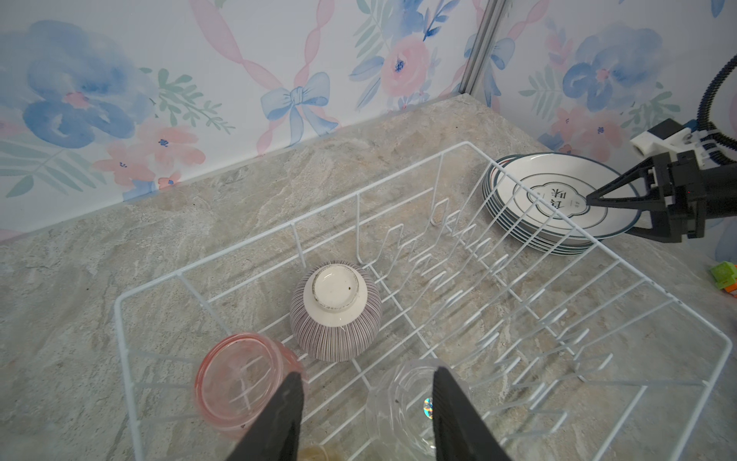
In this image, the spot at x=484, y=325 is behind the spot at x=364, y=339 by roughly 0.085m.
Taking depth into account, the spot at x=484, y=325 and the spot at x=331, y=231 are 0.254m apart.
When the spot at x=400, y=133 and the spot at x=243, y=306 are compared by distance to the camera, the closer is the spot at x=243, y=306.
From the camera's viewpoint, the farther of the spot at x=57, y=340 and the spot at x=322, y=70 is the spot at x=322, y=70.
